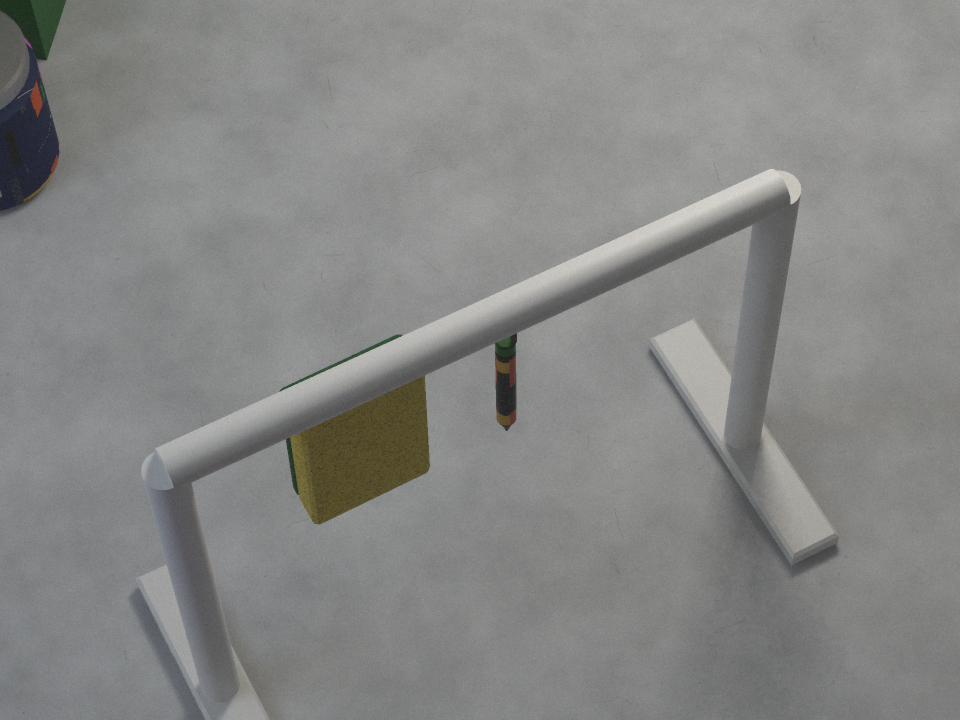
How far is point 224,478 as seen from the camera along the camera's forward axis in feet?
4.799

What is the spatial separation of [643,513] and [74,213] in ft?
1.294

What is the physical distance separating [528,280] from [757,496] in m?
0.286

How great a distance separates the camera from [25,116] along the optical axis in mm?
1498

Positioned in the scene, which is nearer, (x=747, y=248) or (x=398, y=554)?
(x=398, y=554)

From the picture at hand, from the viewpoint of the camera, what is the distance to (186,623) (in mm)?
1299

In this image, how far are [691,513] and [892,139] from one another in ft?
0.942

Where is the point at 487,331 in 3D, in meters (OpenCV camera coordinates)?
(0.003, -0.013, 1.199)

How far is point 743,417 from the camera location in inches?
55.94

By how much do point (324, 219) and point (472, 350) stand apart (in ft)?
1.211

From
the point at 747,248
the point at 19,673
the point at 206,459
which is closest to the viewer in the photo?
the point at 206,459

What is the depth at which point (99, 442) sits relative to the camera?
4.842ft

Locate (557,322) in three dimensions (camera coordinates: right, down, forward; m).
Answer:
(0.045, -0.022, 1.511)

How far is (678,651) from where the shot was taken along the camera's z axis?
1405 millimetres

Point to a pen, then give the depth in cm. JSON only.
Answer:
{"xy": [505, 382], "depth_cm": 126.2}

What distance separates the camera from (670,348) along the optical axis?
148.7 cm

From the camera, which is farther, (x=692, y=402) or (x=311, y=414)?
(x=692, y=402)

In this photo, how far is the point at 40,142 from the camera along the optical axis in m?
1.529
